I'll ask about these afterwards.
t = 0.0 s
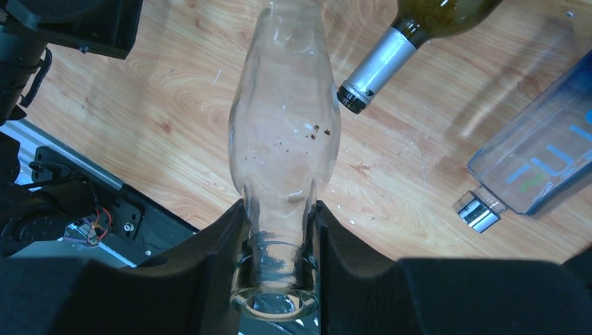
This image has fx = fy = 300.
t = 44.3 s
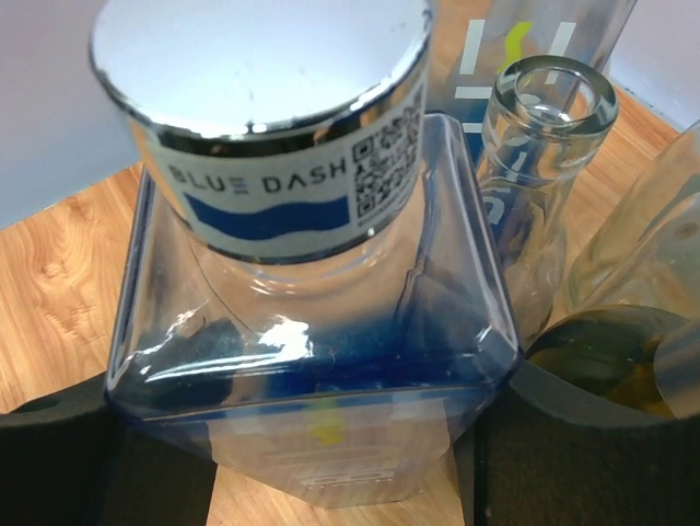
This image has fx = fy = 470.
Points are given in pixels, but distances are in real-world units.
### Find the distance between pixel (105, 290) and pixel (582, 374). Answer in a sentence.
My estimate is 0.365 m.

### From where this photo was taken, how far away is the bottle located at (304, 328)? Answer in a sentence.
I'd say 0.075 m.

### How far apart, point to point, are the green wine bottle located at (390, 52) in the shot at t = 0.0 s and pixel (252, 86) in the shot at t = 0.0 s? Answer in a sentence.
My estimate is 0.149 m.

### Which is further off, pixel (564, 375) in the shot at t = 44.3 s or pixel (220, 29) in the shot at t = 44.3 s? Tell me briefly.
Looks like pixel (564, 375) in the shot at t = 44.3 s.

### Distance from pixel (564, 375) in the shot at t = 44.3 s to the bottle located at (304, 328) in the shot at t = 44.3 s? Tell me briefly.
Estimated: 0.104 m.

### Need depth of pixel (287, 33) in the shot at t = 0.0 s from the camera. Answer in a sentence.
The camera is 0.132 m from pixel (287, 33) in the shot at t = 0.0 s.

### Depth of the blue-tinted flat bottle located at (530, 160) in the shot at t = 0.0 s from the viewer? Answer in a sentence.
The camera is 0.241 m from the blue-tinted flat bottle located at (530, 160) in the shot at t = 0.0 s.

